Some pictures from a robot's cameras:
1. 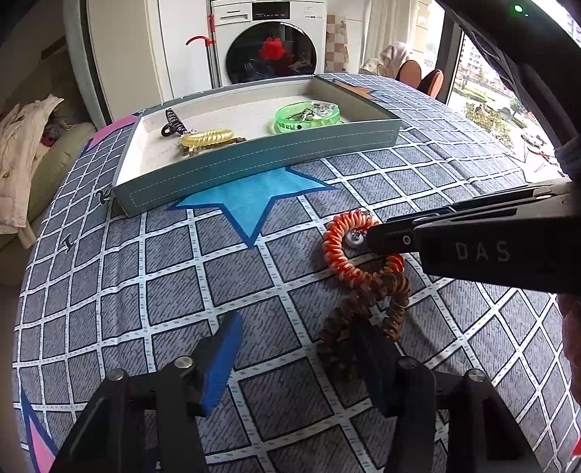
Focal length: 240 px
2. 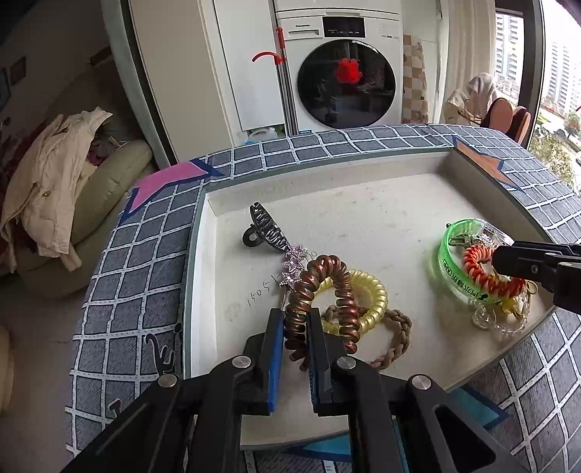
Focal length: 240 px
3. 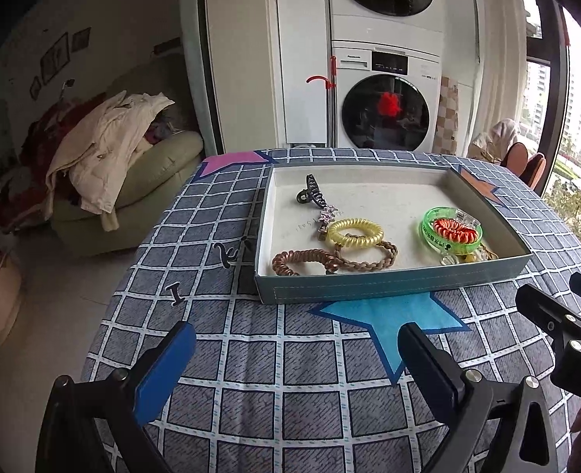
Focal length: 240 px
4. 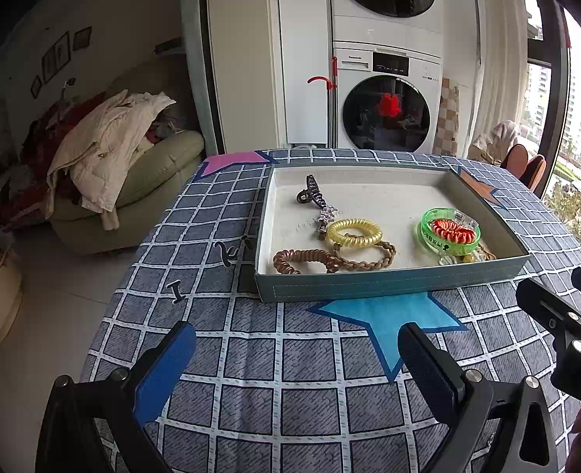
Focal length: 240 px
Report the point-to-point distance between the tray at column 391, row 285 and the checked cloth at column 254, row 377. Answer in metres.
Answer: The distance of the tray at column 391, row 285 from the checked cloth at column 254, row 377 is about 0.129 m.
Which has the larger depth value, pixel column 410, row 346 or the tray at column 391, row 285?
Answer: In this photo, of pixel column 410, row 346 and the tray at column 391, row 285, the more distant one is the tray at column 391, row 285.
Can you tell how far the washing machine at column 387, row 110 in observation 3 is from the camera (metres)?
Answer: From the look of it, the washing machine at column 387, row 110 in observation 3 is 1.099 m from the camera.
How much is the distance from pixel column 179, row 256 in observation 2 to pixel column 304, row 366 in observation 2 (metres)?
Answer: The straight-line distance between pixel column 179, row 256 in observation 2 and pixel column 304, row 366 in observation 2 is 0.158 m.
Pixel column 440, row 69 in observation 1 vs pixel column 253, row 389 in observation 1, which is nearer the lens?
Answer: Looking at pixel column 440, row 69 in observation 1 and pixel column 253, row 389 in observation 1, the camera sits closer to pixel column 253, row 389 in observation 1.
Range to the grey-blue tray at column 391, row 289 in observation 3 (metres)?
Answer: The picture puts the grey-blue tray at column 391, row 289 in observation 3 at a depth of 0.183 m.
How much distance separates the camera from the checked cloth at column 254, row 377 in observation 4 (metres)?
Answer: The checked cloth at column 254, row 377 in observation 4 appears at a camera distance of 0.148 m.
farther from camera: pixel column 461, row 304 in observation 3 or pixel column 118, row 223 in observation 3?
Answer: Between pixel column 118, row 223 in observation 3 and pixel column 461, row 304 in observation 3, the one that lies farther from the camera is pixel column 118, row 223 in observation 3.
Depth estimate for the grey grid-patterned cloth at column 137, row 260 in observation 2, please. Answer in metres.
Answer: The grey grid-patterned cloth at column 137, row 260 in observation 2 appears at a camera distance of 0.224 m.
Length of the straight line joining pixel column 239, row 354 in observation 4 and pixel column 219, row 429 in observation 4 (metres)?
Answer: In the real scene, pixel column 239, row 354 in observation 4 and pixel column 219, row 429 in observation 4 are separated by 0.062 m, point to point.
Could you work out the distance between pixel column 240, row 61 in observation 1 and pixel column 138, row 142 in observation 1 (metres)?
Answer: distance from pixel column 240, row 61 in observation 1 to pixel column 138, row 142 in observation 1 is roughly 1.112 m
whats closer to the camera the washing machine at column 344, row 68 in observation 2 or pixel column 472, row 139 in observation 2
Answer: Of the washing machine at column 344, row 68 in observation 2 and pixel column 472, row 139 in observation 2, the shallower in depth is pixel column 472, row 139 in observation 2.
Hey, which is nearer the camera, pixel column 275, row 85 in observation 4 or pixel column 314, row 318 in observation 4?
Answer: The nearer to the camera, of pixel column 275, row 85 in observation 4 and pixel column 314, row 318 in observation 4, is pixel column 314, row 318 in observation 4.
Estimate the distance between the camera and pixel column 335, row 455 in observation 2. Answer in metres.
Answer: The camera depth at pixel column 335, row 455 in observation 2 is 0.089 m.
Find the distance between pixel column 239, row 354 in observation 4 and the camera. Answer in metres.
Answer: From the lens, pixel column 239, row 354 in observation 4 is about 0.164 m away.
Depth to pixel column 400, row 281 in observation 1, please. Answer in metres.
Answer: The z-distance from the camera to pixel column 400, row 281 in observation 1 is 0.118 m.
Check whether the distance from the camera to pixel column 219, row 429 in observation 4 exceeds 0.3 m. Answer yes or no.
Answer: no
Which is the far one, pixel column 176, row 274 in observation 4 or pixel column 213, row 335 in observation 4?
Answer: Comparing pixel column 176, row 274 in observation 4 with pixel column 213, row 335 in observation 4, the object at greater depth is pixel column 176, row 274 in observation 4.
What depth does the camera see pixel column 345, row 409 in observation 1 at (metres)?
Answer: Pixel column 345, row 409 in observation 1 sits 0.093 m from the camera.
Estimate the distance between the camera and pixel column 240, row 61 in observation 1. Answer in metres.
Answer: Relative to the camera, pixel column 240, row 61 in observation 1 sits at a depth of 1.018 m.
